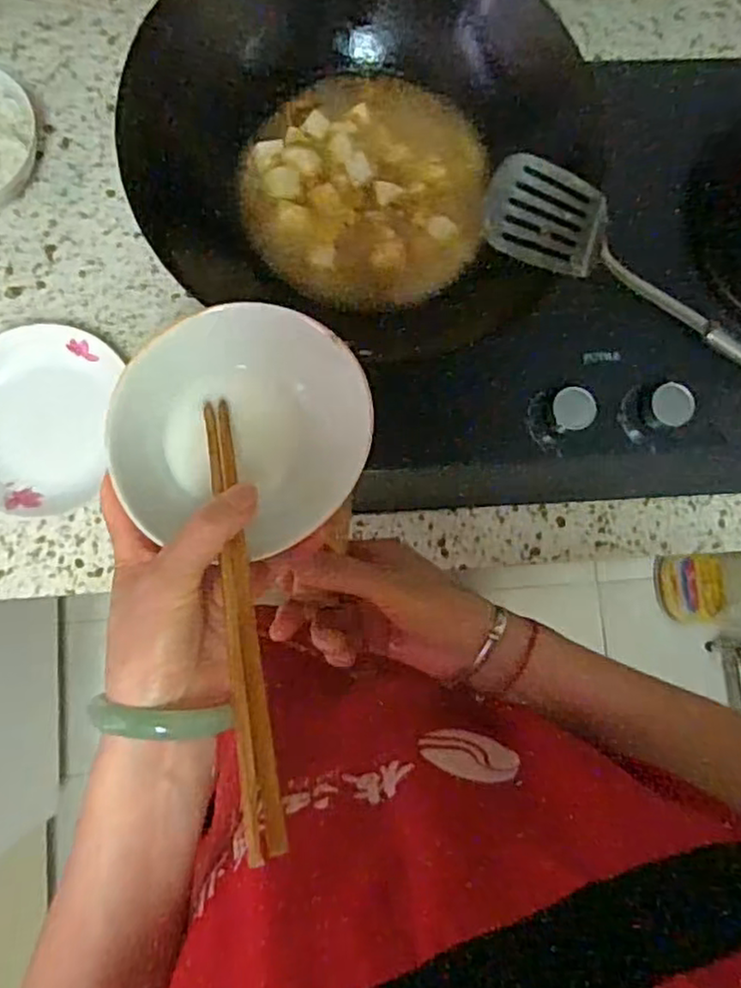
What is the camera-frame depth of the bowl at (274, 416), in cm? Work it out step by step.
Edge pixels: (105, 431), (373, 431)
Real size parallel to the image plane ≈ 14.1 cm
Size in pixels = 373 - 105 = 268 px
Focal length ≈ 670 px
Depth = focal length × real size / size in pixels = 670 × 14.1 / 268 = 35.2 cm
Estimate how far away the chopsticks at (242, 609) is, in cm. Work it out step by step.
Edge pixels: (210, 403), (269, 860)
Real size parallel to the image plane ≈ 21.2 cm
Size in pixels = √((269 - 210)² + (860 - 403)²) = 461 px
Depth = focal length × real size / size in pixels = 670 × 21.2 / 461 = 30.8 cm
